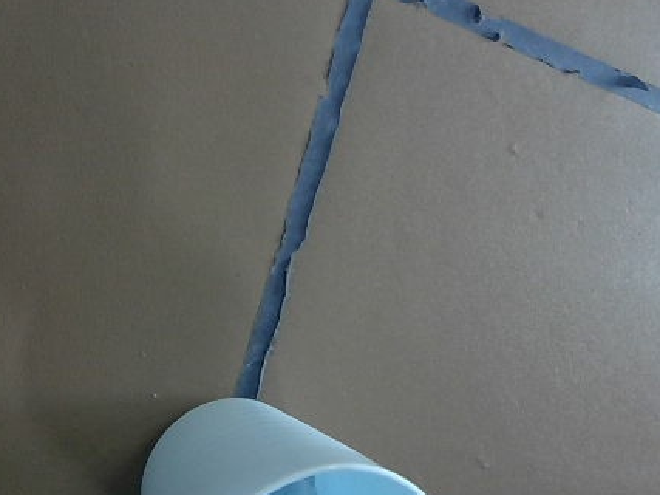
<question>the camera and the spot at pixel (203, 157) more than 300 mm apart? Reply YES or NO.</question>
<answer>NO.</answer>
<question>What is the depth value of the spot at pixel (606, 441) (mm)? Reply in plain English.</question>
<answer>Looks like 321 mm.</answer>
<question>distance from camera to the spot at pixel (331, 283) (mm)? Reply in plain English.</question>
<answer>Depth: 257 mm.</answer>
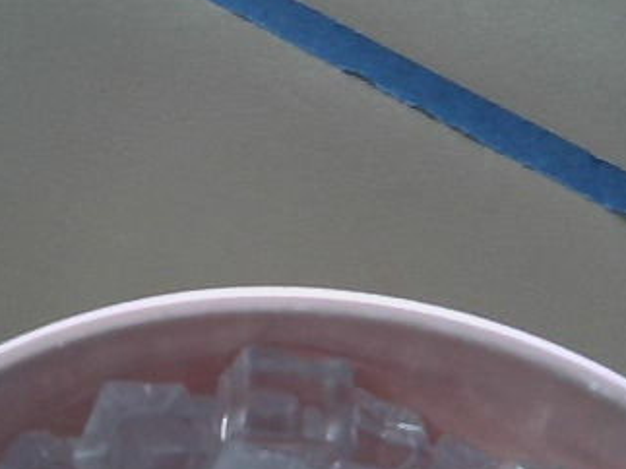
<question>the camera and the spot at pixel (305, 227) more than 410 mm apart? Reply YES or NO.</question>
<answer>NO.</answer>
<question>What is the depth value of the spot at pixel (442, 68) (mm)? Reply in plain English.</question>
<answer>Looks like 229 mm.</answer>
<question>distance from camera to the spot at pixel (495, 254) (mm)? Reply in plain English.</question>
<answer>Depth: 230 mm.</answer>
